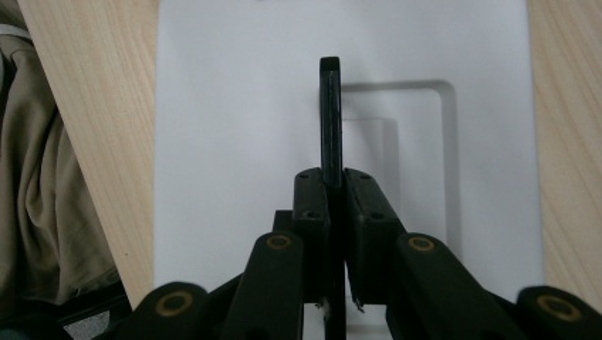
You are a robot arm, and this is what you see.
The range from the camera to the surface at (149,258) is 0.174 meters.
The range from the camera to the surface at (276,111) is 0.143 meters.
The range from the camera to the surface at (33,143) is 0.274 meters.
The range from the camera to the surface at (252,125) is 0.144 meters.
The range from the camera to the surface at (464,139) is 0.134 meters.
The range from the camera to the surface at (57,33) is 0.187 meters.
